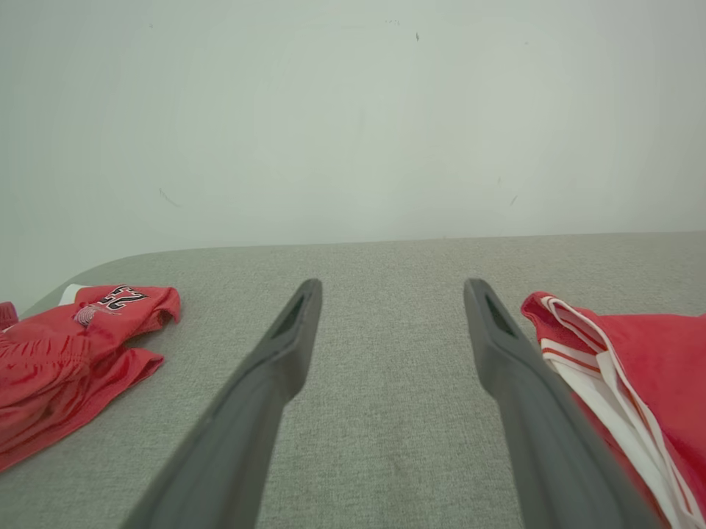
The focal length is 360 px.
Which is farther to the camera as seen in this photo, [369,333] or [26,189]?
[26,189]

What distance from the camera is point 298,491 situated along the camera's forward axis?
18.3cm

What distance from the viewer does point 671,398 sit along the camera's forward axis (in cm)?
17.0

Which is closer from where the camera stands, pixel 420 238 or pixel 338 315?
pixel 338 315

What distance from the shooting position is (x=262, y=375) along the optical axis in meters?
0.075

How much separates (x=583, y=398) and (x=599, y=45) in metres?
0.537

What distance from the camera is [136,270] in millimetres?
412

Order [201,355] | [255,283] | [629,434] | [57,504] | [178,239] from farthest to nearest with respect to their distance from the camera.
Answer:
[178,239]
[255,283]
[201,355]
[57,504]
[629,434]

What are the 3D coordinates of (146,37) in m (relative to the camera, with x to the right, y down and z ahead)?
(-0.272, -0.300, 0.478)

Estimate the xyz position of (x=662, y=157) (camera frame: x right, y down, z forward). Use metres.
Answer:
(0.509, -0.176, 0.535)

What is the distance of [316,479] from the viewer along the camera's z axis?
187mm

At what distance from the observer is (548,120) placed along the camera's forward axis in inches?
20.30

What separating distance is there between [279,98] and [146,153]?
0.696 feet

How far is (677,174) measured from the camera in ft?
1.793

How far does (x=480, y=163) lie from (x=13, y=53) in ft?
2.185

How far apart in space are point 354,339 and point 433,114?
0.388m

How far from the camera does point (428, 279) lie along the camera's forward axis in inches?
13.37

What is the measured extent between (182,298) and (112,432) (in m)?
0.139

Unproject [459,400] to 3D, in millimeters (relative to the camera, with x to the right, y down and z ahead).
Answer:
(64, 83, 216)

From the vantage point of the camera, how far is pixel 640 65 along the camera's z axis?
0.478 metres

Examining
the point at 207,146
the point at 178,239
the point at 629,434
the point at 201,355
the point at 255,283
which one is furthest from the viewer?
the point at 178,239

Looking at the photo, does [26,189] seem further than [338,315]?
Yes

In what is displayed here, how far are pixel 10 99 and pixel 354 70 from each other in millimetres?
478
